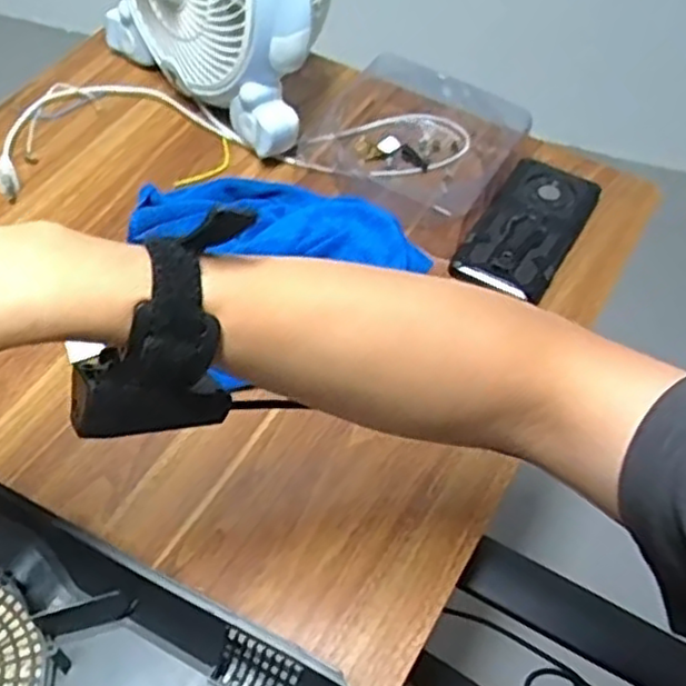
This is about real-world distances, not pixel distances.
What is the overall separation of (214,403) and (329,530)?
0.194m

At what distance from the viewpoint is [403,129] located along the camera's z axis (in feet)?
2.652

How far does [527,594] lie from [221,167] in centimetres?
45.8

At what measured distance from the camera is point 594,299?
690 mm

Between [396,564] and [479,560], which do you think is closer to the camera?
[396,564]

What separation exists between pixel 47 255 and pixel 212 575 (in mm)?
266

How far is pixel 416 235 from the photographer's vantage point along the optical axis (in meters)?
0.706

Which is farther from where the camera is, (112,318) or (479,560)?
(479,560)

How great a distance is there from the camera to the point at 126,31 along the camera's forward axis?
31.99 inches

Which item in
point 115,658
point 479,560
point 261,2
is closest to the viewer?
point 115,658

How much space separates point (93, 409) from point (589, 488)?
22.7 centimetres

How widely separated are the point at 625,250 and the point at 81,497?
522 mm

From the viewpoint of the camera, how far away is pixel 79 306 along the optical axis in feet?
0.969

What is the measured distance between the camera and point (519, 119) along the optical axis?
780 millimetres

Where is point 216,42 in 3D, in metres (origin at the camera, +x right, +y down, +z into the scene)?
(-0.114, -0.262, 0.704)

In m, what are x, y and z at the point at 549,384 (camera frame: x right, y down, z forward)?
(0.090, 0.019, 0.343)

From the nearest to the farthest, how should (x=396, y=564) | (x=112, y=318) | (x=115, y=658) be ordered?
(x=112, y=318) → (x=115, y=658) → (x=396, y=564)

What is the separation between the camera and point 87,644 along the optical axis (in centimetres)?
43.5

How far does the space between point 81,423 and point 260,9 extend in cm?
45.9

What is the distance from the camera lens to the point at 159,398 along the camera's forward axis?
0.349 m

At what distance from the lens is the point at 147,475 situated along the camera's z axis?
0.530m

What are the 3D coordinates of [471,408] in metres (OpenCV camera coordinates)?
(0.057, 0.030, 0.348)

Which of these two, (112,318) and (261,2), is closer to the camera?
(112,318)
